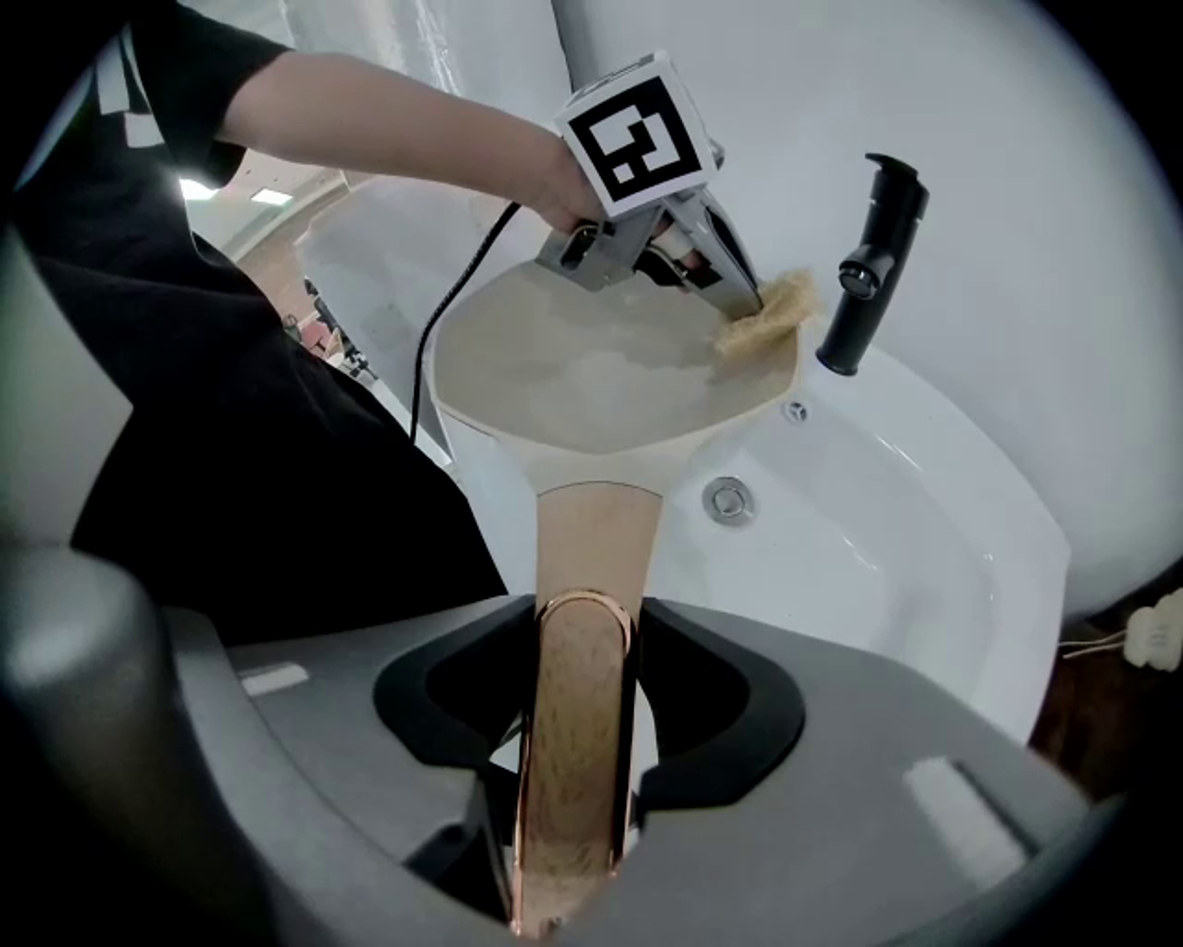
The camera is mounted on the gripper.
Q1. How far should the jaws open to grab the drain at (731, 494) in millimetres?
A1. 55 millimeters

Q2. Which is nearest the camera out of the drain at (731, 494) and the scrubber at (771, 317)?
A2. The scrubber

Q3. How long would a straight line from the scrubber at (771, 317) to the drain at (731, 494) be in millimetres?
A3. 172 millimeters

